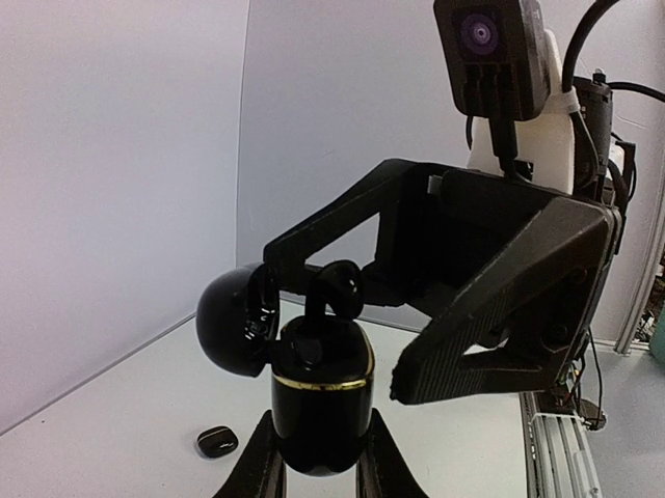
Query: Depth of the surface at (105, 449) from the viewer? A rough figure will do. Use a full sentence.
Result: The z-distance from the camera to the surface at (105, 449) is 37 cm.
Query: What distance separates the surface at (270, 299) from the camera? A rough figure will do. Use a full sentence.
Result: The surface at (270, 299) has a depth from the camera of 10 cm.
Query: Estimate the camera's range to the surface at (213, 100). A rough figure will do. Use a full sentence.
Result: In camera coordinates, the surface at (213, 100) has a depth of 73 cm.
